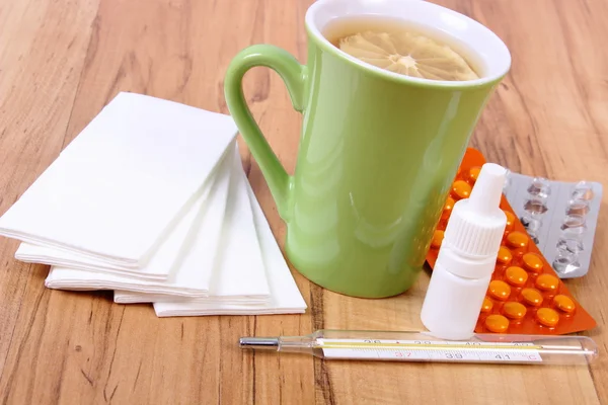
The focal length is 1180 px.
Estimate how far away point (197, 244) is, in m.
0.419
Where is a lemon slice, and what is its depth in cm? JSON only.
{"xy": [408, 55], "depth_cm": 40.3}
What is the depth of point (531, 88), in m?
0.595
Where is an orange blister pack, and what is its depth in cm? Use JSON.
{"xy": [516, 273], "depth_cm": 43.3}
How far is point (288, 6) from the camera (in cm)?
63.3
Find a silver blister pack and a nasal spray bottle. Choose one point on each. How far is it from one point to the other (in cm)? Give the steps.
Silver blister pack: pixel (557, 219), depth ≈ 47.7 cm
Nasal spray bottle: pixel (467, 258), depth ≈ 39.6 cm
Difference in the image plane ≈ 4.9 cm
Depth difference = 47.7 − 39.6 = 8.1 cm
Straight-line distance = √(difference in the image plane² + depth difference²) = √(4.9² + 8.1²) = 9.5 cm
